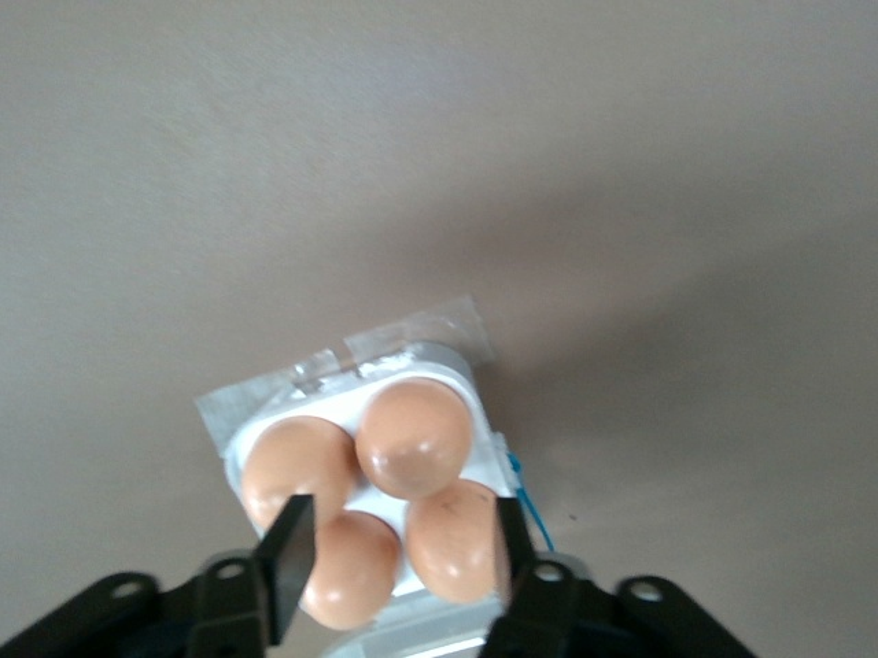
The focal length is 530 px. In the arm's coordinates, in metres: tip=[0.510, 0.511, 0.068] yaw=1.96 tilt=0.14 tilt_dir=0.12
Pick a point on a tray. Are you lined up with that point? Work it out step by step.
Tray: pixel (447, 369)
Going straight down, the gripper lands at: (413, 485)
Gap right in the image ≈ 0.011 m
Gap up in the image ≈ 0.035 m
Image right, in the arm's axes = (cos(yaw), sin(yaw)) = (cos(1.96), sin(1.96)) = (-0.379, 0.925)
Image up, in the arm's axes = (-sin(yaw), cos(yaw)) = (-0.925, -0.379)
Move = gap right × image right + gap up × image up = 0.011 × (-0.379, 0.925) + 0.035 × (-0.925, -0.379) = (-0.037, -0.003) m
Target = tip + move = (0.510, 0.511) + (-0.037, -0.003) = (0.473, 0.508) m
Distance to move = √((-0.037)² + (-0.003)²) = 0.037 m
Lined up (within 0.02 m)? 0.037 ≥ 0.02, so no
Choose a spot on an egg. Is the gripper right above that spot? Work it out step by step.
Egg: pixel (416, 435)
Going straight down, the gripper lands at: (413, 485)
Gap right in the image ≈ 0.001 m
Gap up in the image ≈ 0.018 m
Image right, in the arm's axes = (cos(yaw), sin(yaw)) = (cos(1.96), sin(1.96)) = (-0.379, 0.925)
Image up, in the arm's axes = (-sin(yaw), cos(yaw)) = (-0.925, -0.379)
Move = gap right × image right + gap up × image up = 0.001 × (-0.379, 0.925) + 0.018 × (-0.925, -0.379) = (-0.017, -0.006) m
Target = tip + move = (0.510, 0.511) + (-0.017, -0.006) = (0.493, 0.505) m
Distance to move = √((-0.017)² + (-0.006)²) = 0.018 m
Lined up (within 0.02 m)? 0.018 < 0.02, so yes
